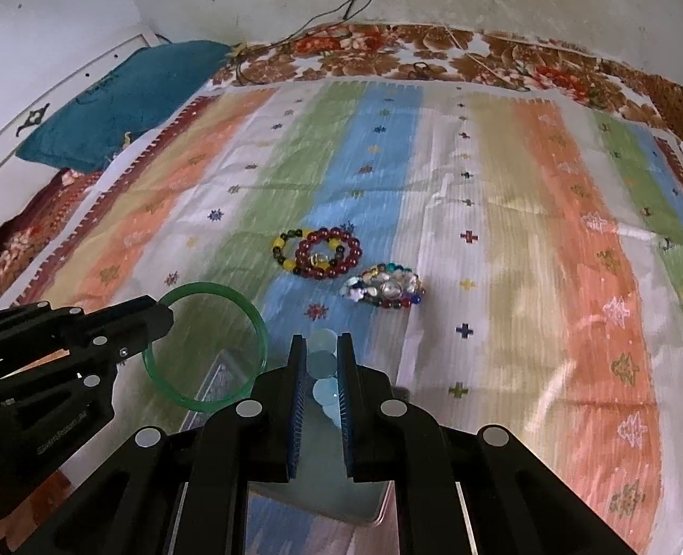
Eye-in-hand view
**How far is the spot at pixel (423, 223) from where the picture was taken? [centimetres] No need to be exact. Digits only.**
36

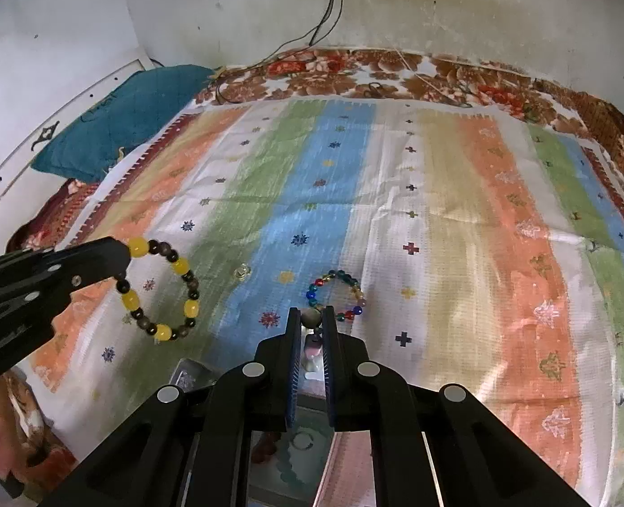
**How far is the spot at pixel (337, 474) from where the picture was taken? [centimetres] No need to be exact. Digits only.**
18

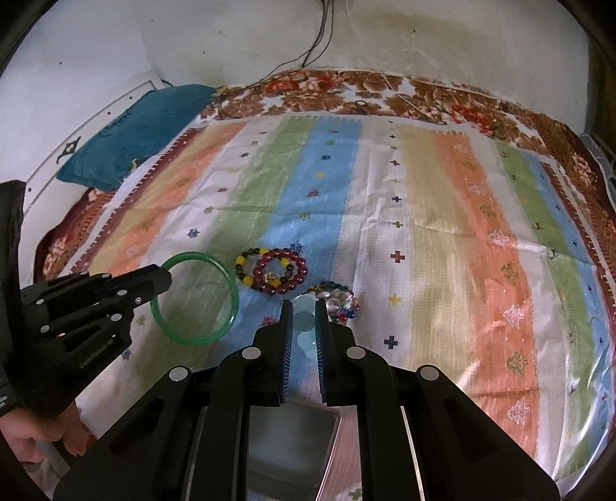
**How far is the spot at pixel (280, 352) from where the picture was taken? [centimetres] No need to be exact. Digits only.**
8

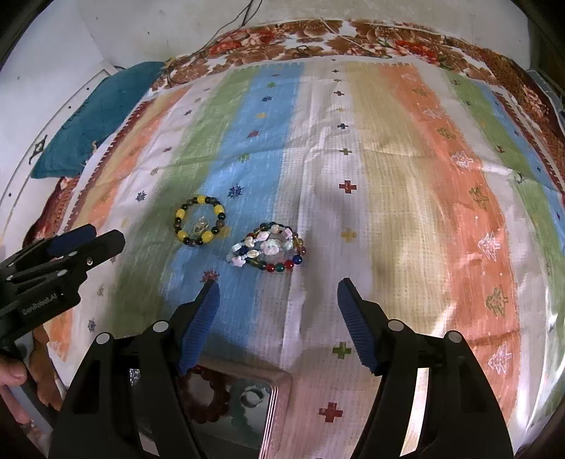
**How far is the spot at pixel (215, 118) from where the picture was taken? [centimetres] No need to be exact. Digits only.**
38

